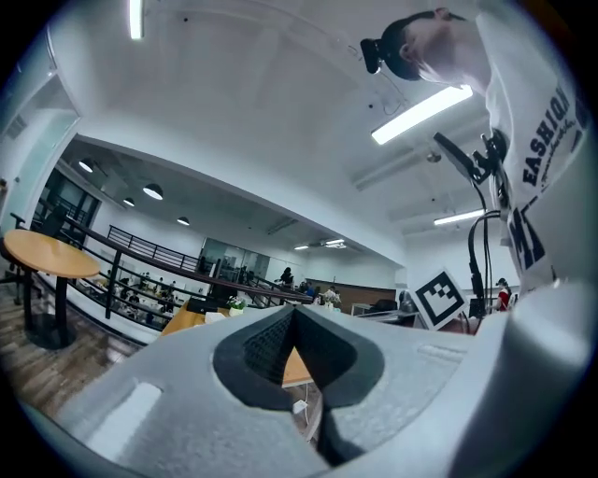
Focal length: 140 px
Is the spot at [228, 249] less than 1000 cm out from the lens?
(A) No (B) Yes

B

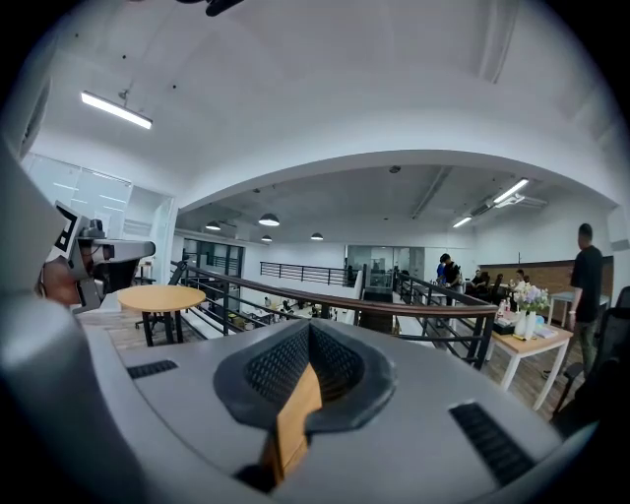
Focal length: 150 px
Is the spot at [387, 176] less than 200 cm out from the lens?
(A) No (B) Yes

A

